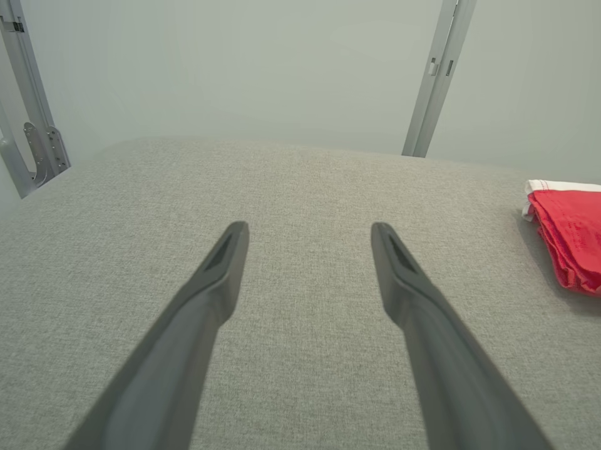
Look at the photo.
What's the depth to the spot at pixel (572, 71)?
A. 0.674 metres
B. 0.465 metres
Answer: A
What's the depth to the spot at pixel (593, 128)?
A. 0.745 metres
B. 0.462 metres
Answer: A
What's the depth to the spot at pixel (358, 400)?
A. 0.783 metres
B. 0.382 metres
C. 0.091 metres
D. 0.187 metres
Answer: D
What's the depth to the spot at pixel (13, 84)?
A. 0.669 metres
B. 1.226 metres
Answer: A
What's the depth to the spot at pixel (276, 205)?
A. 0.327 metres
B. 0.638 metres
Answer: A
